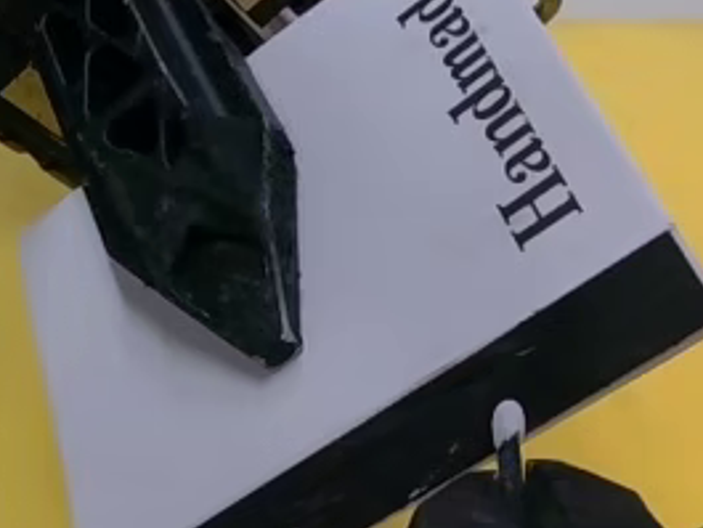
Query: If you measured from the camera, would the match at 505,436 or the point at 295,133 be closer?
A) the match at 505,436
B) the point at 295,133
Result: A
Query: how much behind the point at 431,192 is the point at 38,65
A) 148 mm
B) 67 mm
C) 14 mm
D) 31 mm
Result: D
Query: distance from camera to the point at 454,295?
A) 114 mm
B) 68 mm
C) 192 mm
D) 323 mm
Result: A
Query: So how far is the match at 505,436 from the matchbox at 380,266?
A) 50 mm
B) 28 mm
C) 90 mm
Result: B
